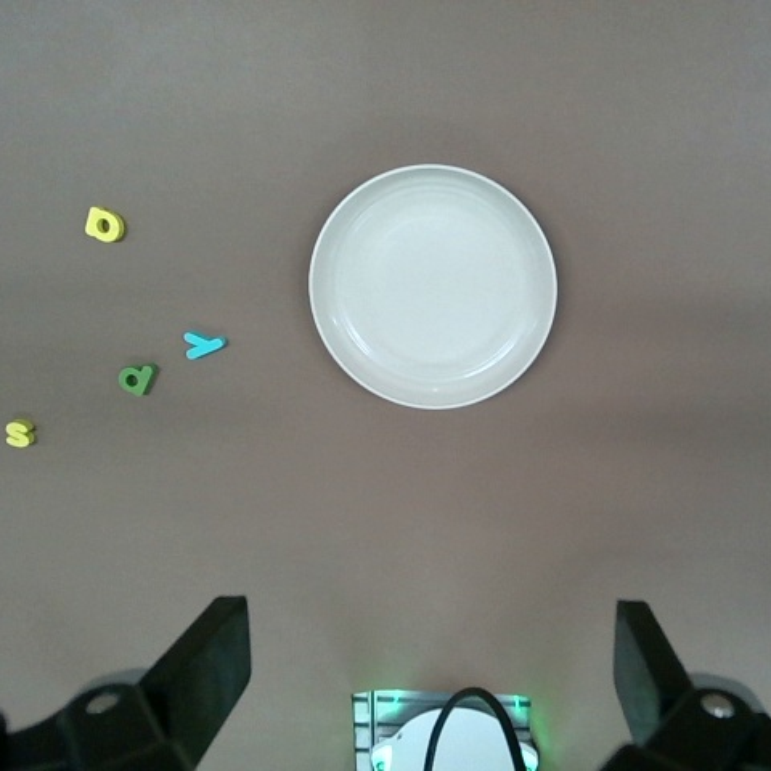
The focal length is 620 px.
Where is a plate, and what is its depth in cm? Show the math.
Position in the image: (431, 280)
Edge pixels: (309, 287), (556, 287)
Apparent span = 556 − 309 = 247 px
Actual span ≈ 19.8 cm
Depth = focal length × actual span / apparent span = 620 × 19.8 / 247 = 49.7 cm
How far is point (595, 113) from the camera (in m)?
0.473
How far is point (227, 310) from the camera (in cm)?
52.8
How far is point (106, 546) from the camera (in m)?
0.613
